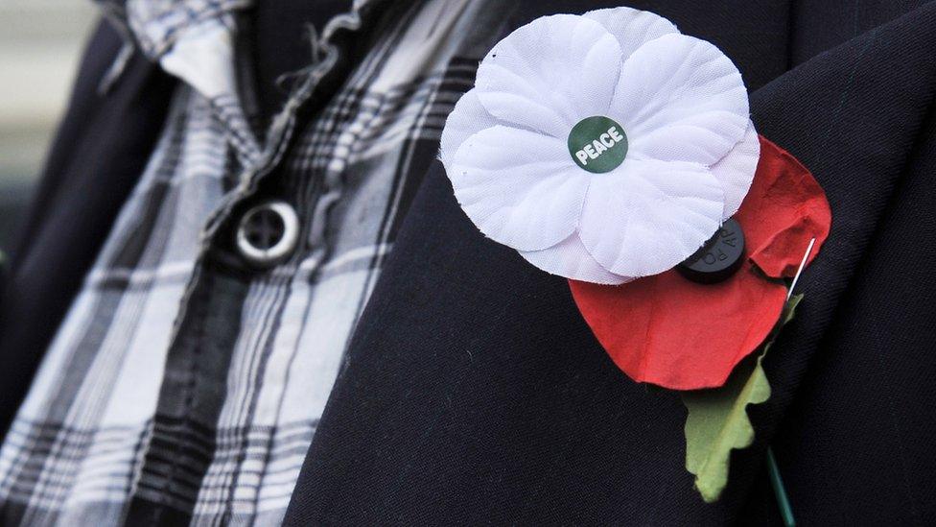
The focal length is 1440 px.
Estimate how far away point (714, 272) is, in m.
0.300
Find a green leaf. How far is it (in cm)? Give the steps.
Pixel: (726, 418)
Opposite edges: (695, 487), (797, 295)
Size in pixels = sqrt((797 - 695)^2 + (487 - 295)^2) = 217 px
Physical size: about 4.4 cm
Depth = focal length * physical size / size in pixels = 1440 * 4.4 / 217 = 29.2 cm
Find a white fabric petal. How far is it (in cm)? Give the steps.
Pixel: (650, 216)
Opposite edges: (581, 237), (721, 191)
Size in pixels = sqrt((721 - 581)^2 + (237 - 191)^2) = 147 px
Physical size: about 3.0 cm
Depth = focal length * physical size / size in pixels = 1440 * 3.0 / 147 = 29.4 cm
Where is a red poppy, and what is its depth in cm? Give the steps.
Pixel: (724, 310)
Opposite edges: (622, 370), (822, 191)
Size in pixels = sqrt((822 - 622)^2 + (370 - 191)^2) = 268 px
Physical size: about 5.6 cm
Depth = focal length * physical size / size in pixels = 1440 * 5.6 / 268 = 30.1 cm
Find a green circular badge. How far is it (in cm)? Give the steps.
Pixel: (597, 144)
Opposite edges: (569, 134), (626, 154)
Size in pixels = sqrt((626 - 569)^2 + (154 - 134)^2) = 60 px
Physical size: about 1.2 cm
Depth = focal length * physical size / size in pixels = 1440 * 1.2 / 60 = 28.8 cm
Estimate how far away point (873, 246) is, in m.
0.318
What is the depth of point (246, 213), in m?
0.412
